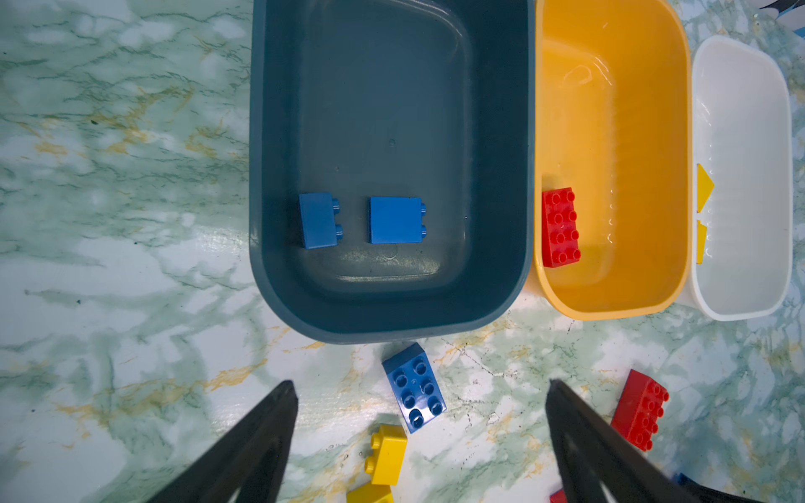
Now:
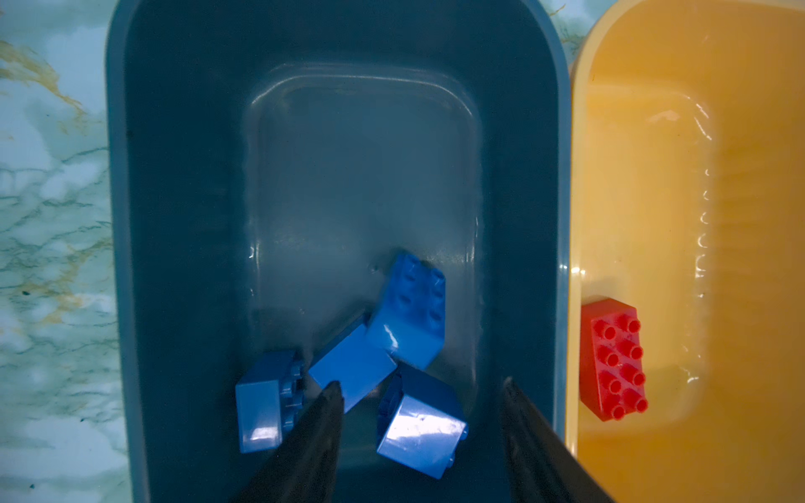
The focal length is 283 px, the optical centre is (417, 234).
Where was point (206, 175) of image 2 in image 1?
[284, 32]
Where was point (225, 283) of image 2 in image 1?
[286, 126]
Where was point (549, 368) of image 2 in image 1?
[525, 181]
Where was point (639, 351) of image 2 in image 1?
[574, 214]
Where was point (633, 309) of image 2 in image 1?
[569, 187]
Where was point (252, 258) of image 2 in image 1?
[300, 120]
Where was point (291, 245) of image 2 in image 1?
[331, 115]
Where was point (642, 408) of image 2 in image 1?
[577, 256]
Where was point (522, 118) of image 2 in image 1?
[503, 33]
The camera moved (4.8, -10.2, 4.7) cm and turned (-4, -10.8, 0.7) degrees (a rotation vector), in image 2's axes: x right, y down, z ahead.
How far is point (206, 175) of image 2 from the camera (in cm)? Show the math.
Match in image 1: (284, 32)
Lens distortion: small, but non-square pixels can throw off triangulation
Depth by eye ≈ 13.1 cm
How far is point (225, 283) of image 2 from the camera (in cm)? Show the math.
Match in image 1: (286, 126)
Lens distortion: small
Without the rotation = (286, 126) rotated by (4, 10.8, -0.7) degrees = (342, 112)
Disparity in y = 112 − 283 = -171 px
Pixels from centre = 112 − 234 = -122 px
Depth = (focal length × move down − pixels from centre × move ahead) / disparity = (283 × (-10.2) − (-122) × 4.7) / (-171) = (-2886.6 − (-573.4)) / (-171) = -2313.2 / (-171) = 13.5 cm
